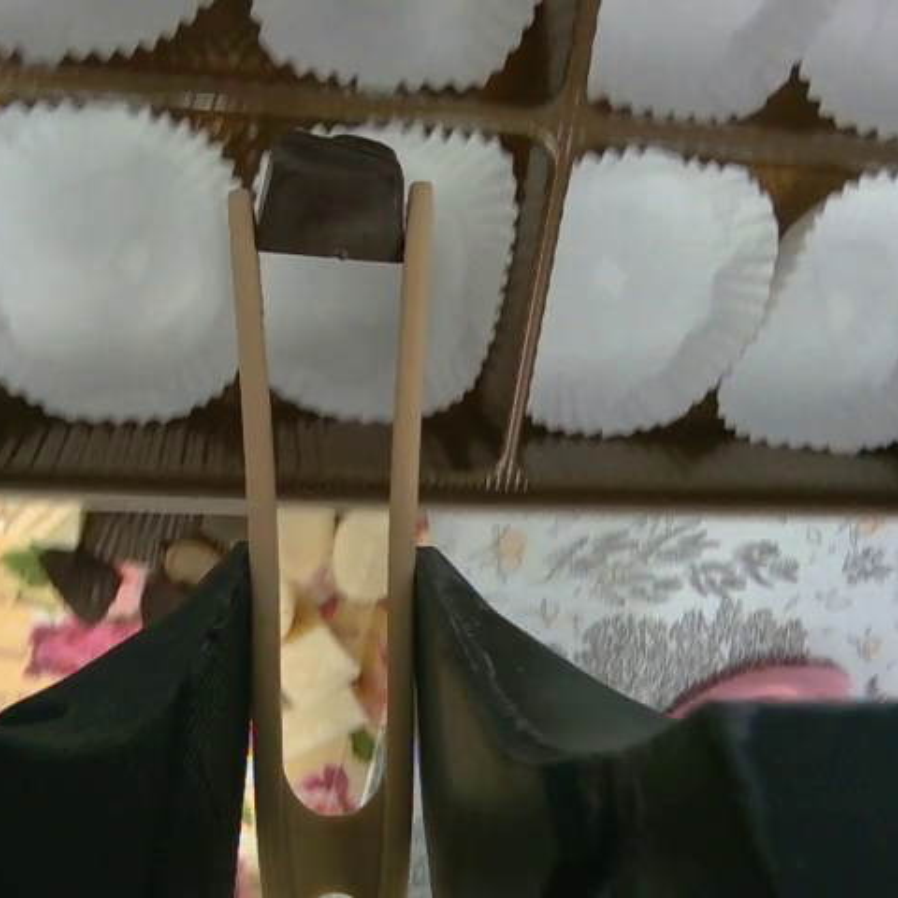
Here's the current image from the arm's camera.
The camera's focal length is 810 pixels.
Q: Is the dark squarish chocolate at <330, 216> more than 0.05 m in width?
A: Nope
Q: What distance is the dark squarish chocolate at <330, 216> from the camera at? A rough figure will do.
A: ~0.14 m
